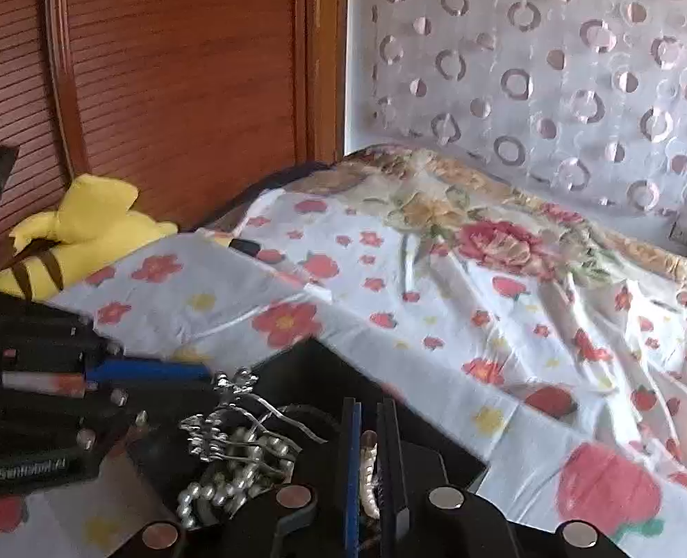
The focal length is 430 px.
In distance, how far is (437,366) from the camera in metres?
0.30

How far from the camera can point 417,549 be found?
68mm

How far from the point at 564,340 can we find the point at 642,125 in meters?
1.31

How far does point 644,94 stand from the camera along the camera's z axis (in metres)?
1.30

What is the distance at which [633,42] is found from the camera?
1217 mm

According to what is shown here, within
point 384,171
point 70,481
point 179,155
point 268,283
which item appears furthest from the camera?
point 384,171

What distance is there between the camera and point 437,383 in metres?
0.29

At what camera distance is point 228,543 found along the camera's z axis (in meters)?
0.06

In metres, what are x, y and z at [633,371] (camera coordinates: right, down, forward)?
(0.502, 0.154, 0.607)

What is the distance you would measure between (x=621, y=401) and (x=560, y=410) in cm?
11.1

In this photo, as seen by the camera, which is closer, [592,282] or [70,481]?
[70,481]

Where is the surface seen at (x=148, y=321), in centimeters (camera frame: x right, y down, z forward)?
(-17.0, 3.5, 34.5)

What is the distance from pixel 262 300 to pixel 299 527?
0.30 m

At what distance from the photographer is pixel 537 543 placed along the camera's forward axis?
6.5cm

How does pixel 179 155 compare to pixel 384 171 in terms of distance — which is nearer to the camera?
pixel 179 155

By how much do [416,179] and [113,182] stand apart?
2.646ft

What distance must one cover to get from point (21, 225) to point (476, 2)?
72.95 inches

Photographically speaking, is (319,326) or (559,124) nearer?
(319,326)

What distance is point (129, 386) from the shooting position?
0.513 feet

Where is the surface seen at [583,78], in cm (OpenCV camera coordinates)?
(97.4, -85.6, 143.3)

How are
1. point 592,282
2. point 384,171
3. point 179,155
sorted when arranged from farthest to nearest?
point 384,171 > point 179,155 > point 592,282

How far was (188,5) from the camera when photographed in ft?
2.56

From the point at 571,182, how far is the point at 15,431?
2.01 m
